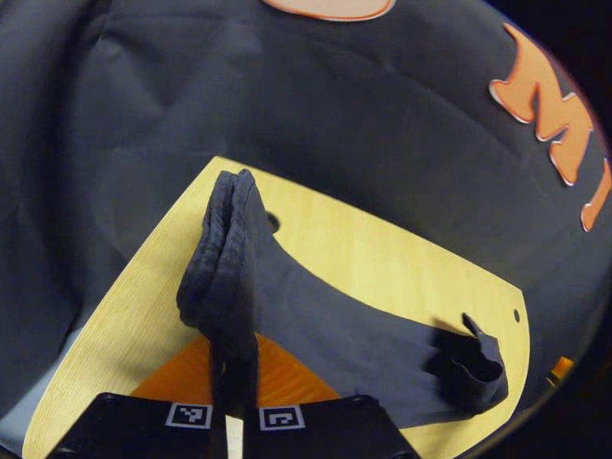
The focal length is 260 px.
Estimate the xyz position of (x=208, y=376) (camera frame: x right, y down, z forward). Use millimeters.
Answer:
(-35, 68, 81)

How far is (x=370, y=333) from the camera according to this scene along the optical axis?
296 millimetres

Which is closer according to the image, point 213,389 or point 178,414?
point 178,414

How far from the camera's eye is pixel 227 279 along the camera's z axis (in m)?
0.14

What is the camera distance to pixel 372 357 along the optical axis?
0.27 m

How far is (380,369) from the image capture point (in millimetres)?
261

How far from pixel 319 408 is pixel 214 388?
0.04m

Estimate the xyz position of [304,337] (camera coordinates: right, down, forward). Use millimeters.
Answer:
(4, 133, 256)

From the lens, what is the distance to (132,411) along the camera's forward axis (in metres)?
0.04

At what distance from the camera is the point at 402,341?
309 mm

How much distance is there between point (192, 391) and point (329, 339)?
0.23 metres

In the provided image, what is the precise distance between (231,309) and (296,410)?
0.256ft

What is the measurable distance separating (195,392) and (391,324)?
0.31m

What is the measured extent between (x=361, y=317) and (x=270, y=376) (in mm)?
246

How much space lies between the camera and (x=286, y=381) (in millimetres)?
86

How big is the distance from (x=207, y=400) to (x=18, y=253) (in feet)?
1.60

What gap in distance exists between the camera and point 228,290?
133mm

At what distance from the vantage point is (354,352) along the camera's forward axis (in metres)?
0.27

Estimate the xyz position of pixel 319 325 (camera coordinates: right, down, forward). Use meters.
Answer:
(0.021, 0.126, 0.279)
